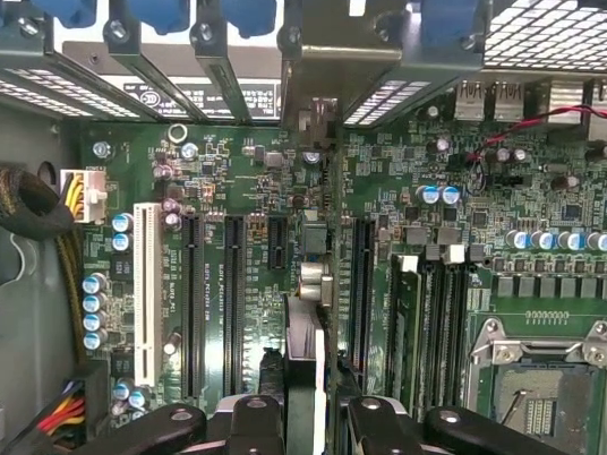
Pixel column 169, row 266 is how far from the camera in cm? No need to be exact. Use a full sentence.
Measured from the camera, pixel column 169, row 266 is 21 centimeters away.
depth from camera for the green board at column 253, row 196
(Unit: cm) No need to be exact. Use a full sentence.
The green board at column 253, row 196 has a depth from the camera of 21 centimeters.
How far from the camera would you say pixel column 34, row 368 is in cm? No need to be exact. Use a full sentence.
The distance between the camera and pixel column 34, row 368 comes out to 18 centimeters.
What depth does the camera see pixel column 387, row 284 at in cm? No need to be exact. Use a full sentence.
From the lens, pixel column 387, row 284 is about 22 centimeters away.
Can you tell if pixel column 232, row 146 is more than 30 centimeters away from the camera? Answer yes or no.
No.
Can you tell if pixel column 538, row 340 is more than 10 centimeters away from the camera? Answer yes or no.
Yes.
